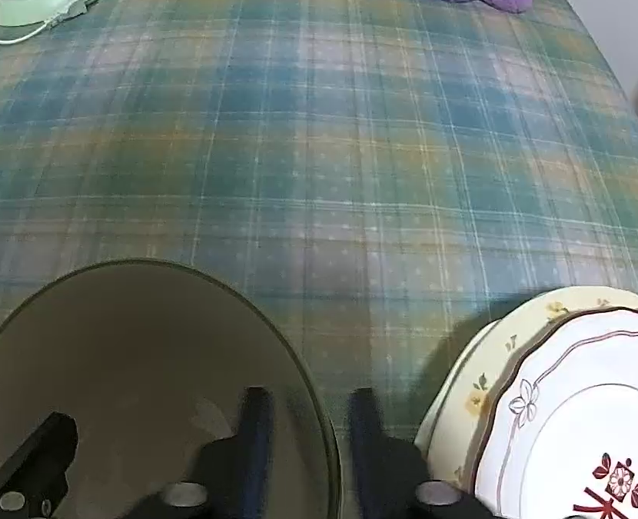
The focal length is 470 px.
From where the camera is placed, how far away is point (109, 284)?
0.421ft

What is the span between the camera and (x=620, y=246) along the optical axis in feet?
0.927

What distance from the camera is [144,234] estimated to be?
0.848 feet

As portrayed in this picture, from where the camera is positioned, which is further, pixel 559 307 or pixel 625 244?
pixel 625 244

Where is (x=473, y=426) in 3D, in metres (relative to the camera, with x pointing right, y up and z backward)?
(0.063, -0.067, -0.178)

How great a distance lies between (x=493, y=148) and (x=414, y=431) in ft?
0.668

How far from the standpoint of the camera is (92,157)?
0.285 meters

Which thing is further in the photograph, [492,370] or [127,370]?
[492,370]

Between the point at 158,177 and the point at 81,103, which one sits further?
the point at 81,103

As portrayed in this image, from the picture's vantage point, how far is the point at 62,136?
29.3 cm

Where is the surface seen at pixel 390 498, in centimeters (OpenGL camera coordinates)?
(1.3, -4.2, -7.5)

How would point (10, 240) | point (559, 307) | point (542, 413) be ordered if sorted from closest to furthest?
point (542, 413) → point (559, 307) → point (10, 240)

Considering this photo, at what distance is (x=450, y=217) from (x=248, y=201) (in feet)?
0.396

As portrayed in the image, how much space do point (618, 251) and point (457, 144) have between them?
5.33 inches

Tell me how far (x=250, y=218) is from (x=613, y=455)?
235 millimetres

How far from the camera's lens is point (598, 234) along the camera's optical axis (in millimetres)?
285

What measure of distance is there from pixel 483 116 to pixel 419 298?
0.539 ft

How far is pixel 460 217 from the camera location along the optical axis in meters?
0.280

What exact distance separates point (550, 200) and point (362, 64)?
0.173 meters

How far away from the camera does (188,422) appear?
138 mm

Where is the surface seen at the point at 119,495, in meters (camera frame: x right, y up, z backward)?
(-0.066, -0.078, -0.133)

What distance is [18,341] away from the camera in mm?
121

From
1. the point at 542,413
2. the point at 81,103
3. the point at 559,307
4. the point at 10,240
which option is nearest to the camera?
the point at 542,413
